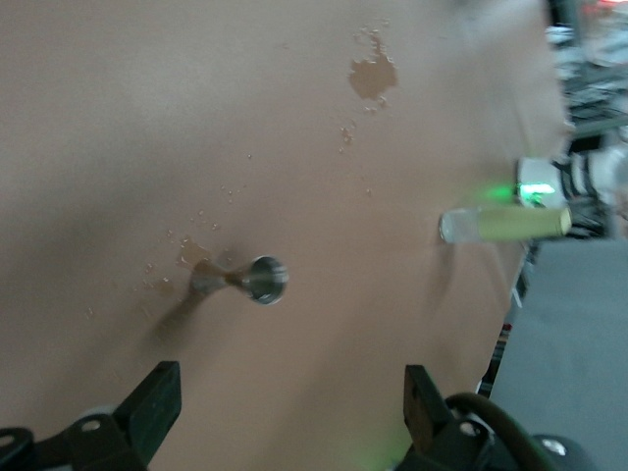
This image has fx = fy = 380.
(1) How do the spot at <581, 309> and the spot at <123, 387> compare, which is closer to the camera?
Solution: The spot at <123, 387>.
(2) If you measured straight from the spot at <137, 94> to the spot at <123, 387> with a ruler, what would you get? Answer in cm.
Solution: 30.3 cm.
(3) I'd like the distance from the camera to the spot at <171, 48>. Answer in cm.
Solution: 42.4 cm.
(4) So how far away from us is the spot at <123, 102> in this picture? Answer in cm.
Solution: 38.7 cm.
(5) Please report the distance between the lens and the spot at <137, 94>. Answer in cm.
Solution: 39.8 cm.
